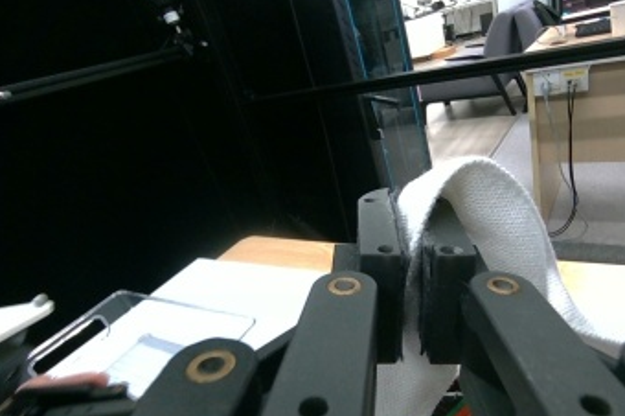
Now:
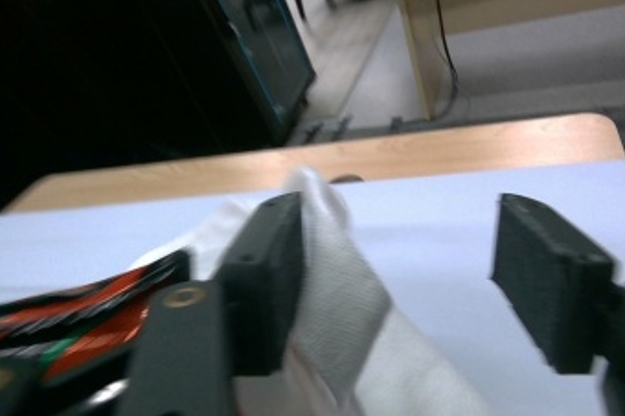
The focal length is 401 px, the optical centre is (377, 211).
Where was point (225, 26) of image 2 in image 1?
[374, 129]
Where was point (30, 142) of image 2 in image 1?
[206, 199]
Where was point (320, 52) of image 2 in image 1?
[437, 156]
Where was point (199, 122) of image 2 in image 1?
[333, 203]
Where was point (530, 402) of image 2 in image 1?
out of view
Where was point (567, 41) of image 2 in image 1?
out of view
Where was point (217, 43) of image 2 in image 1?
[365, 142]
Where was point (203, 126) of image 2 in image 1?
[335, 207]
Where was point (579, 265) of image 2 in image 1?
on the gripper
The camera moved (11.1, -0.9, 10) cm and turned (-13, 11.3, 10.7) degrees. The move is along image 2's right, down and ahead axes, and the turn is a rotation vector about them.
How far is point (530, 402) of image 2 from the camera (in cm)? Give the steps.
In image 1: out of view, so can't triangulate
Depth by eye ≈ 20.0 cm
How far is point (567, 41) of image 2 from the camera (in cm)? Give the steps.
In image 1: out of view, so can't triangulate
Depth by eye ≈ 180.8 cm
